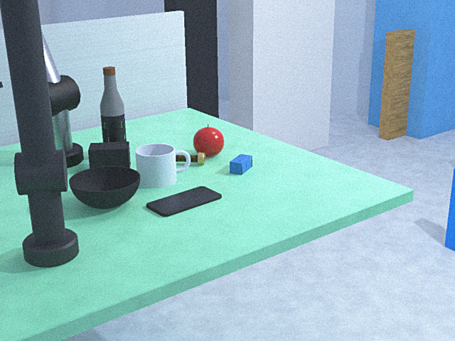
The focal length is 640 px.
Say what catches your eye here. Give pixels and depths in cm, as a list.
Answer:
- mug (158,165): 144.4 cm
- bottle (111,109): 159.5 cm

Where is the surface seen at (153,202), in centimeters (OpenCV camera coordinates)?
(-15.6, 6.8, 136.5)

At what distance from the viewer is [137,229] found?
126.4 centimetres

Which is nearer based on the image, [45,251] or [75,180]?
[45,251]

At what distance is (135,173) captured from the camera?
4.617 ft

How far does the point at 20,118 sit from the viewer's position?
1044 mm

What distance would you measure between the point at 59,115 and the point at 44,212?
506 millimetres

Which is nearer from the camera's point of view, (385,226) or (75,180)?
(75,180)

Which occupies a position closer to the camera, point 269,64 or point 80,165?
point 80,165

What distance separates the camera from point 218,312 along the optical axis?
219.1cm

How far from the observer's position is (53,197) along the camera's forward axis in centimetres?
110.9

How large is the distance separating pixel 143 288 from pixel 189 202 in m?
0.338

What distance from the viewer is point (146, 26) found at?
77.05 inches

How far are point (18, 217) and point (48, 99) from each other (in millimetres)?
374

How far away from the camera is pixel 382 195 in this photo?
140.6cm

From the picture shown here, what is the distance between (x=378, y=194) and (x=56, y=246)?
696mm

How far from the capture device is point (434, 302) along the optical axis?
222.8cm

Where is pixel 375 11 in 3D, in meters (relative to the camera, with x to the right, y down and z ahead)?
(0.946, -1.023, 4.134)
